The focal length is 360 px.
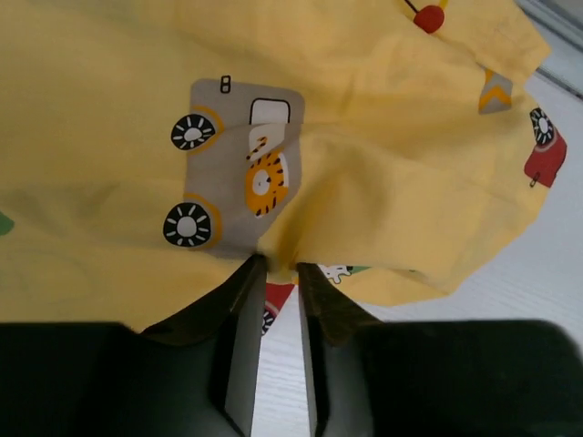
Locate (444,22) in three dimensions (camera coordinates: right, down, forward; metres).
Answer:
(0.074, -0.100, 0.175)

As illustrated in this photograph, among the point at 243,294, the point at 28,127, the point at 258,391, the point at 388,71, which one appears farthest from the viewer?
the point at 258,391

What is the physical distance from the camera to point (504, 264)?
0.23 m

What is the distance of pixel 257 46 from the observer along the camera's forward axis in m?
0.16

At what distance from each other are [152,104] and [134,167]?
29mm

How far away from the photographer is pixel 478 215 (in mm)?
172

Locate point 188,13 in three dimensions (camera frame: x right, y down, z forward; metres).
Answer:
(-0.045, -0.090, 0.151)

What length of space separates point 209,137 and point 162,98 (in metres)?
0.03

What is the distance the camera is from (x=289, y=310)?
204 millimetres

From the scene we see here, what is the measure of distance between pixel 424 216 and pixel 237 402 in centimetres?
11.0

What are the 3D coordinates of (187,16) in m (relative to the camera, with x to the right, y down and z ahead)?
(-0.046, -0.089, 0.152)

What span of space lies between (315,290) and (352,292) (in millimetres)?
97

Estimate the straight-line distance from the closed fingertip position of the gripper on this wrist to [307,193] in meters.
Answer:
0.03

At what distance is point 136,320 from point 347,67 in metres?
0.16

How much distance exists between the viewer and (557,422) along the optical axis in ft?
0.09

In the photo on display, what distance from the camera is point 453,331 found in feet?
0.11

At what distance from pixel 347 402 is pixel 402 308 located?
0.18 metres

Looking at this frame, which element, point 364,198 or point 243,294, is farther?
point 364,198

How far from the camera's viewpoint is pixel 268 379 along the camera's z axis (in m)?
0.21

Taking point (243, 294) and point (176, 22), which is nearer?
point (243, 294)

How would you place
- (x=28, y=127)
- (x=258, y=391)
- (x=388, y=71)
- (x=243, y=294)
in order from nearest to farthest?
(x=243, y=294) → (x=28, y=127) → (x=388, y=71) → (x=258, y=391)

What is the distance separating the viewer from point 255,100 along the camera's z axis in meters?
0.16

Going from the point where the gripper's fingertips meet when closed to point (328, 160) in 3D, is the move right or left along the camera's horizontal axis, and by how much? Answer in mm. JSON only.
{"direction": "right", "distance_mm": 21}

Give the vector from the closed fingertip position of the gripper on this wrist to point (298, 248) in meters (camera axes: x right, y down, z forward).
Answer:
(0.008, -0.006, 0.001)

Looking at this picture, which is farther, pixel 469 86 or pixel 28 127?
pixel 469 86

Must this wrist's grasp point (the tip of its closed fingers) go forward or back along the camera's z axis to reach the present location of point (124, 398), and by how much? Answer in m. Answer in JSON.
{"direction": "back", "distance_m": 0.107}

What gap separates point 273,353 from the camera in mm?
206
